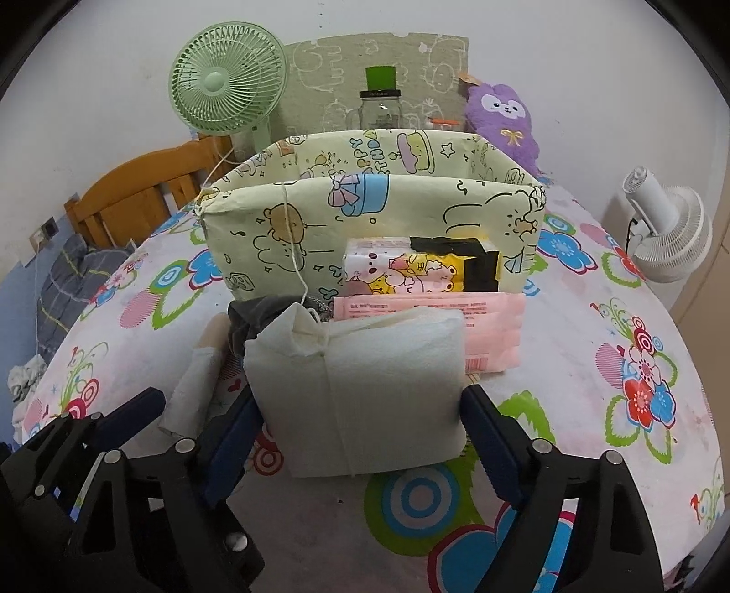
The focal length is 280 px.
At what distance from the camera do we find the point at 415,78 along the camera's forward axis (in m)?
0.425

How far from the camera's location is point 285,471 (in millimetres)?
122

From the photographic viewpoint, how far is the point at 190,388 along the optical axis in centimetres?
14.0

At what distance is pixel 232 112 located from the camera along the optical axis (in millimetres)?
331

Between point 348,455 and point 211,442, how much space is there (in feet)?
0.190

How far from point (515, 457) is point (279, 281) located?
0.497 feet

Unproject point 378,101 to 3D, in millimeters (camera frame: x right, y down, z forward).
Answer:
(27, -349, 368)

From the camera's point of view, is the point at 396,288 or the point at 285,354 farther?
the point at 396,288

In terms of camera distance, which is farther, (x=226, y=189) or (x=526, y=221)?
(x=226, y=189)

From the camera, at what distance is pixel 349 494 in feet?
0.371

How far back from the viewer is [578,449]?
0.108m

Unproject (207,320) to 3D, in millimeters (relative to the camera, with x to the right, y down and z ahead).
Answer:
(-126, 7, 204)

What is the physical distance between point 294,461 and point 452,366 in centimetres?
8.0

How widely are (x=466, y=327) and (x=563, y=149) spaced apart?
678mm

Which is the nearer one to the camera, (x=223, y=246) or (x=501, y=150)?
(x=223, y=246)

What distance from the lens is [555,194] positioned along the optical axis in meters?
0.353

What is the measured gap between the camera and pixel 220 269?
16.6 centimetres

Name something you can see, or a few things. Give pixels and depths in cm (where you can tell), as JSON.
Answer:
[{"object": "green cap", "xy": [381, 78], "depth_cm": 34.7}, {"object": "pink packet", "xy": [492, 332], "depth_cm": 12.0}, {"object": "white fan", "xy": [666, 228]}, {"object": "cartoon tissue pack", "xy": [411, 269], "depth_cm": 11.8}, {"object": "yellow cartoon-print box", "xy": [365, 205], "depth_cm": 12.6}, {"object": "purple plush", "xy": [502, 119], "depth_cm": 36.9}]
